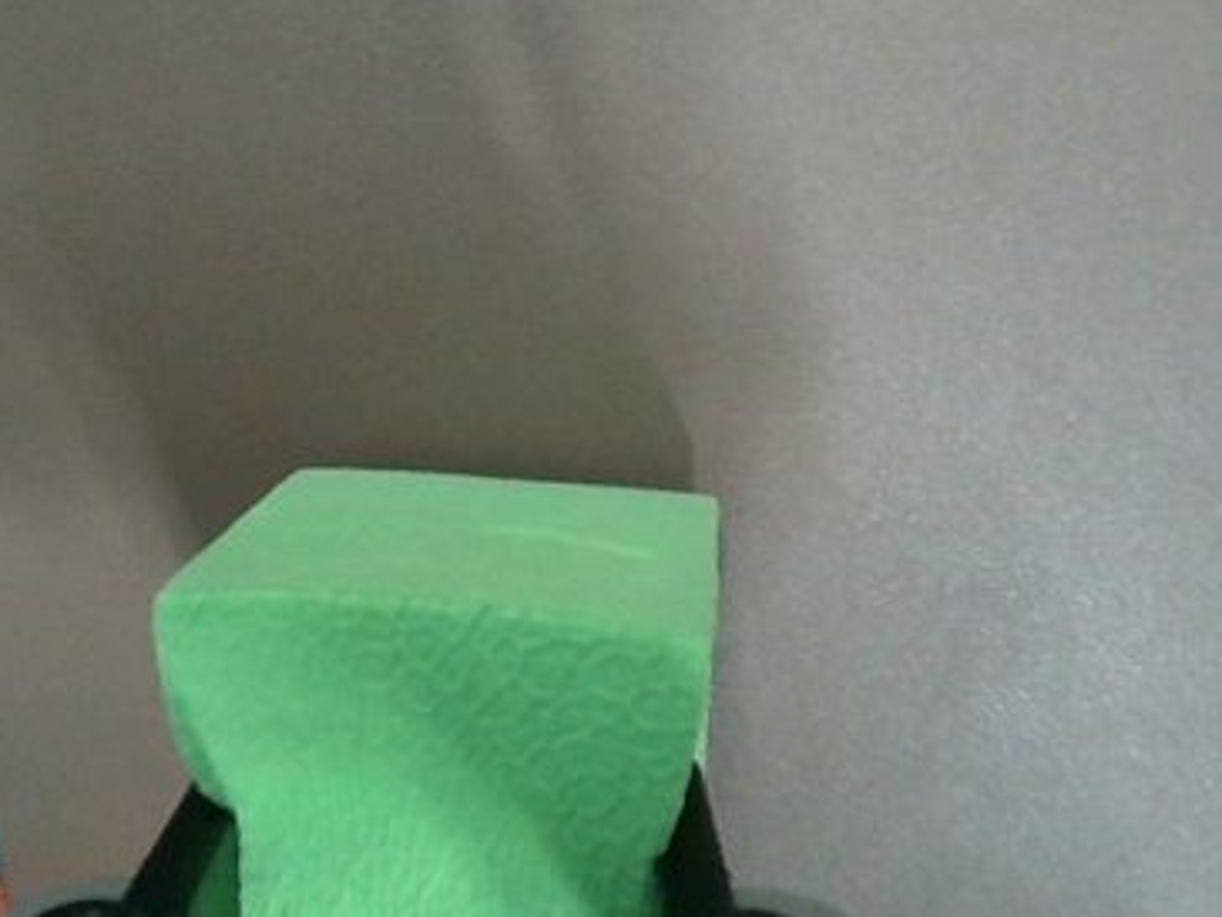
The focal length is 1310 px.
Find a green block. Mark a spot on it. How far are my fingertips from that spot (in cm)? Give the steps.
Where the fingertips would meet: at (452, 869), depth ≈ 16.4 cm
Green block: at (438, 680), depth ≈ 13.2 cm
Forward = object depth - fingertip depth = 13.2 - 16.4 = -3.2 cm
Right of the fingertips ≈ 0.1 cm
Down from the fingertips ≈ -3.2 cm
Distance = √(forward² + right² + down²) = √((-3.2)² + 0.1² + (-3.2)²) = 4.5 cm
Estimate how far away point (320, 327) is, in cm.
19.2
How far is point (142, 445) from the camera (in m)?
0.200
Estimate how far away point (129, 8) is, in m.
0.184
